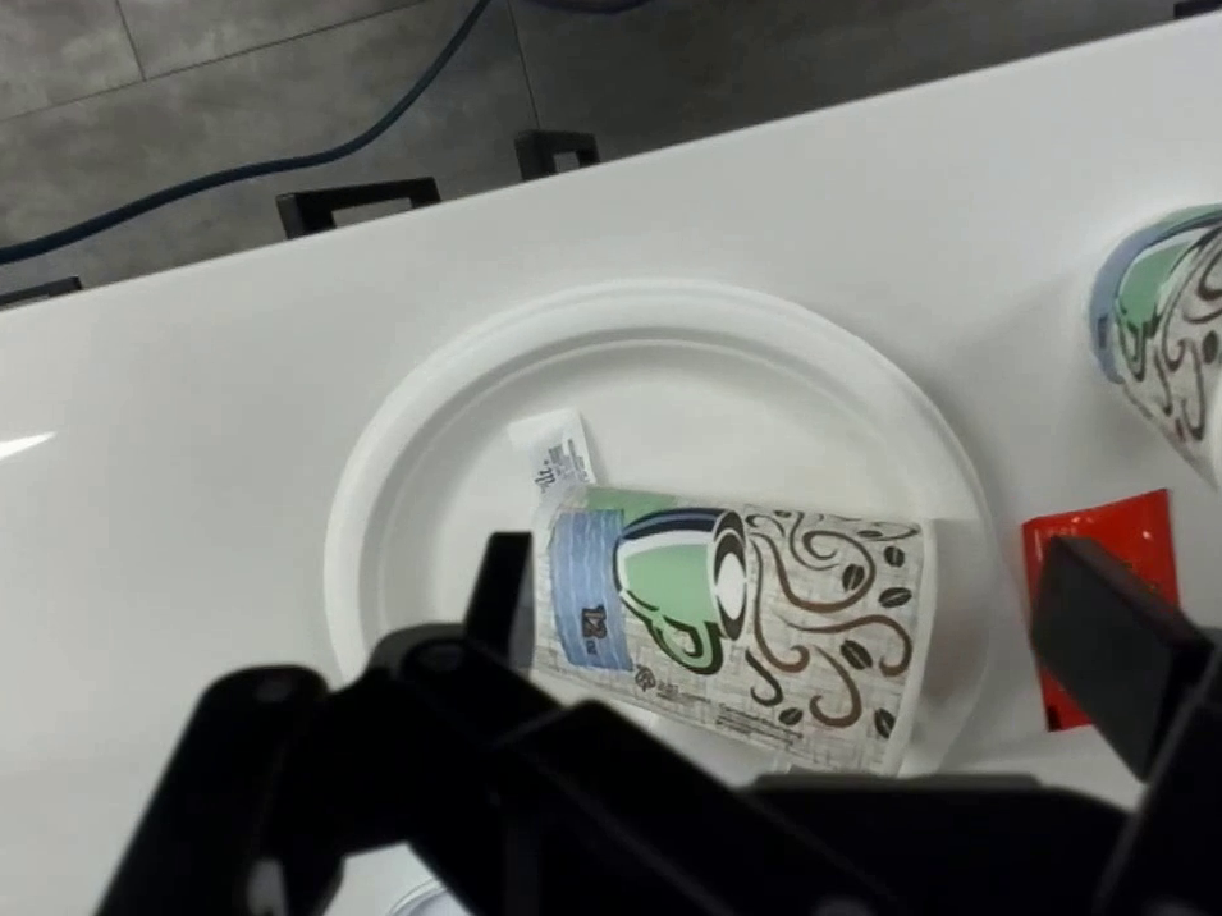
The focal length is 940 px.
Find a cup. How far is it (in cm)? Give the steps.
Location: (733, 613)
Edge pixels: (716, 732), (742, 503)
Span in the image = √((742 - 716)² + (732 - 503)²) = 230 px
Real span ≈ 6.6 cm
Distance = focal length × real span / span in the image = 940 × 6.6 / 230 = 27.0 cm
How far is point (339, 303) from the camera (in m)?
0.31
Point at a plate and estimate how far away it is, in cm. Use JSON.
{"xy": [738, 402], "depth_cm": 30.6}
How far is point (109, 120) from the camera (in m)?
1.16
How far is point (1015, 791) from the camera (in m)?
0.10
